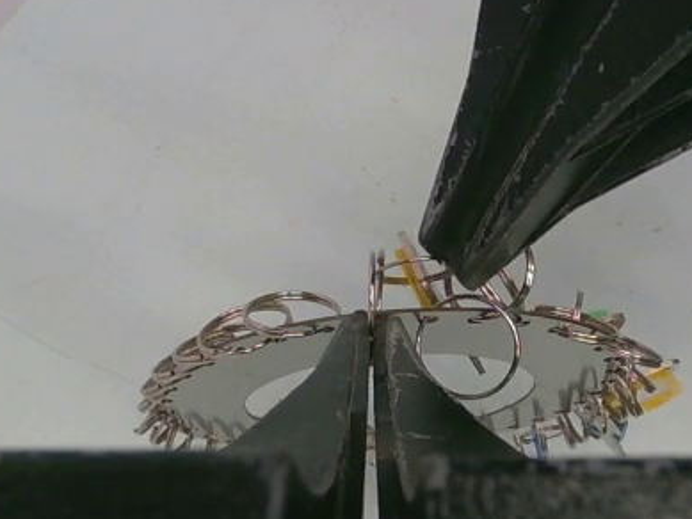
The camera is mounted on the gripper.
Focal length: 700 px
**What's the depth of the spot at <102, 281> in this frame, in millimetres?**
Measured from the camera, the spot at <102, 281> is 477 millimetres away.

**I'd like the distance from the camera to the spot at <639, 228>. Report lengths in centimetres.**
In this image, the depth of the spot at <639, 228> is roughly 38.4 centimetres.

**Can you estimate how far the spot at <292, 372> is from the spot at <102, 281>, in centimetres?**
The direct distance between the spot at <102, 281> and the spot at <292, 372> works out to 33.8 centimetres.

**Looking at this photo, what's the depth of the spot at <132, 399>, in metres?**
The depth of the spot at <132, 399> is 0.433 metres.

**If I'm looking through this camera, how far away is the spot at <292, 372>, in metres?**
From where the picture was taken, the spot at <292, 372> is about 0.175 metres away.

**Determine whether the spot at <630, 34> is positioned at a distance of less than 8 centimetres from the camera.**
No

